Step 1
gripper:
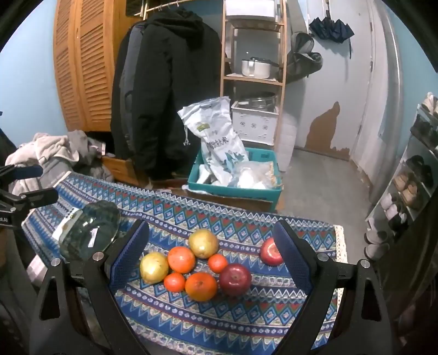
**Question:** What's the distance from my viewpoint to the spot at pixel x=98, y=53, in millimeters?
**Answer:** 558 millimeters

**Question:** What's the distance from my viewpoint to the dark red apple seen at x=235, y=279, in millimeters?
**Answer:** 291 millimeters

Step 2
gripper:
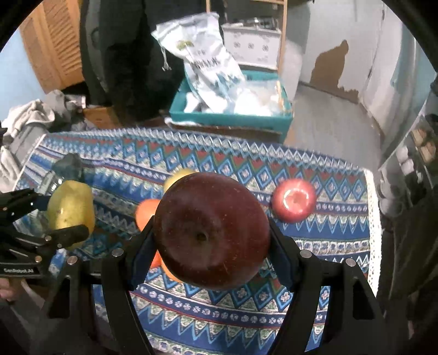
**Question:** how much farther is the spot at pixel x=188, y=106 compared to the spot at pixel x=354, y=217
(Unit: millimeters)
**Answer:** 280 millimeters

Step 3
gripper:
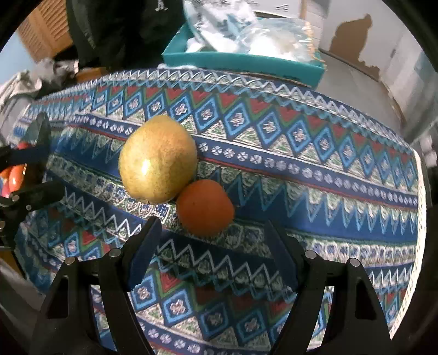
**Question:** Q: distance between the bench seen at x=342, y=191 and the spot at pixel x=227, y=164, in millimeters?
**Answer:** 137 millimeters

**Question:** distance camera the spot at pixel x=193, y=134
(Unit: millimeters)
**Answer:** 185 millimeters

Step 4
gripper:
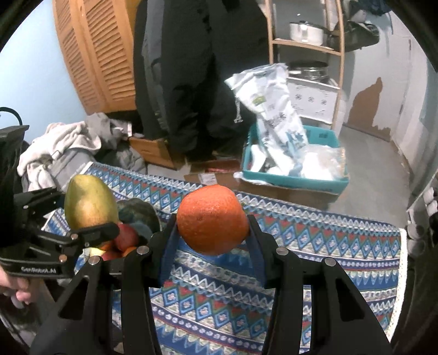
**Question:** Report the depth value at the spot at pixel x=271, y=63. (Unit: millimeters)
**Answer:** 512 millimeters

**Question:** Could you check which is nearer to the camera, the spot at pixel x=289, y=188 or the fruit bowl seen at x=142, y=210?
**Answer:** the fruit bowl seen at x=142, y=210

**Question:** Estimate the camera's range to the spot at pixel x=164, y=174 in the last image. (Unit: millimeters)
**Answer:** 1032 millimeters

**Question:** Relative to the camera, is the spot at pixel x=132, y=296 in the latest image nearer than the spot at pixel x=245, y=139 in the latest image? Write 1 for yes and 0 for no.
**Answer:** 1

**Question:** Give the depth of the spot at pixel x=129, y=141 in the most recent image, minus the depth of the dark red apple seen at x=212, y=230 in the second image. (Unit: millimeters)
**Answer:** 932 millimeters

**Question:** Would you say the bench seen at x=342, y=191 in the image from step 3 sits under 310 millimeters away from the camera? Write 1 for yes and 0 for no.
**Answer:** 1

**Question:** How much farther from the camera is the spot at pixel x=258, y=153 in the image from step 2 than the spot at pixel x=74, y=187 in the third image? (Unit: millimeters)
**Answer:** 151 millimeters

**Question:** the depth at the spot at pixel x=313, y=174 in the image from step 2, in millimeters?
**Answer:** 290 millimeters

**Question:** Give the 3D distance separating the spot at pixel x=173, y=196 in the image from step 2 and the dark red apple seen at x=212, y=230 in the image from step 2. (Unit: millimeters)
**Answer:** 29 millimeters

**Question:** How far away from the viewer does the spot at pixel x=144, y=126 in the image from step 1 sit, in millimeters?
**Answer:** 632 millimeters

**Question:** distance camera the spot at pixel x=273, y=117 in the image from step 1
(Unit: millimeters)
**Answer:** 696 millimeters

